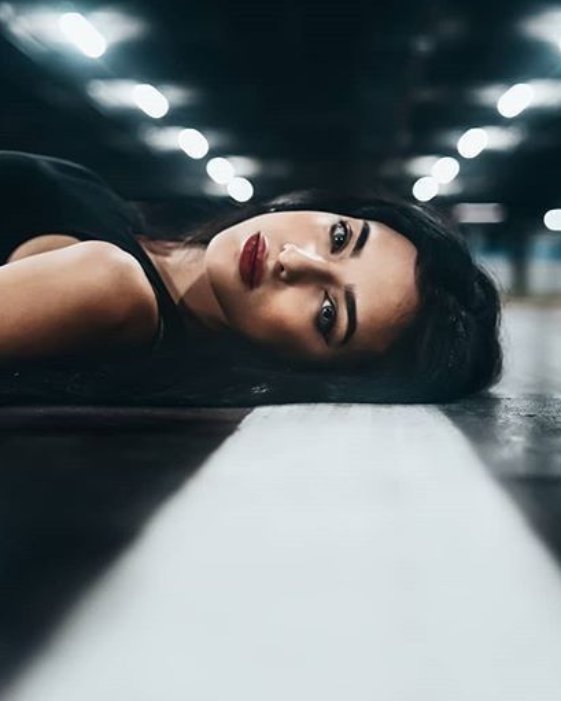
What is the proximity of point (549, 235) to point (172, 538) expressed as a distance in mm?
29181

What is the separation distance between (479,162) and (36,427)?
18096mm

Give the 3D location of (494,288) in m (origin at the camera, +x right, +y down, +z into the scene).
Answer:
(0.58, -0.17, 2.50)

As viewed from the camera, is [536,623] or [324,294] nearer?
[536,623]

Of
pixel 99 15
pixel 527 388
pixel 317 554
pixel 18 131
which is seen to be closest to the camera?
pixel 317 554

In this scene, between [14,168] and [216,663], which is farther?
[14,168]

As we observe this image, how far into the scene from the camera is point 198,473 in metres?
1.50

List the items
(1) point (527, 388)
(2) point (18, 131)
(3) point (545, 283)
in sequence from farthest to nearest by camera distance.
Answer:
(3) point (545, 283) → (2) point (18, 131) → (1) point (527, 388)

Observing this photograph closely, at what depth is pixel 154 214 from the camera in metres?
2.53

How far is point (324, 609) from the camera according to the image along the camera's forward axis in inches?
34.5

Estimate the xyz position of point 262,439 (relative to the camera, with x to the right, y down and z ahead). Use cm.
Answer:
(-4, 18, 188)

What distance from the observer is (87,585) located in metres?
0.93

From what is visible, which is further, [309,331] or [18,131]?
[18,131]

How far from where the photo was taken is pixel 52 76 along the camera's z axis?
12.3 meters

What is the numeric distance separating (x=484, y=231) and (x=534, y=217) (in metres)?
1.67

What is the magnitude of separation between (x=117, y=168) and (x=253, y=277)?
17697 mm

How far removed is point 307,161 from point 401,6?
9617 millimetres

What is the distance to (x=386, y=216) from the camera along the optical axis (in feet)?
7.72

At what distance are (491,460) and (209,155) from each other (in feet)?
57.5

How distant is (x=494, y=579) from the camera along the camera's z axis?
3.18ft

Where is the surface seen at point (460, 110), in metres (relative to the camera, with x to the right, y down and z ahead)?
(2.80, -3.73, 14.22)

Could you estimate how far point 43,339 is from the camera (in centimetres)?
185

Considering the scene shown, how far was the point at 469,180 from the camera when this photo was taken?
70.2 ft
